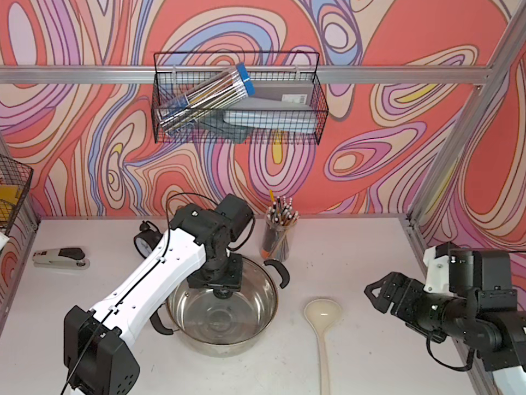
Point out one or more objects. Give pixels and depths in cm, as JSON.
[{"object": "clear tube of pencils", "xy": [235, 86], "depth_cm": 78.8}, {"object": "yellow sponge", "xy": [0, 200], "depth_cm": 79.0}, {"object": "black silver stapler", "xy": [61, 257], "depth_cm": 108.4}, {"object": "clear pencil cup", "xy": [281, 213], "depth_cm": 100.6}, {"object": "grey white box", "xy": [272, 106], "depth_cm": 89.1}]
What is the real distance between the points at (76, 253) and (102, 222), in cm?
21.9
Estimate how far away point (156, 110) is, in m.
0.807
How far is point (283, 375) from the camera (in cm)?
91.3
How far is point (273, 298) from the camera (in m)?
0.907
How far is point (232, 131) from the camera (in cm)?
83.7
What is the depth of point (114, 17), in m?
0.847
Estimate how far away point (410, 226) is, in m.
1.249
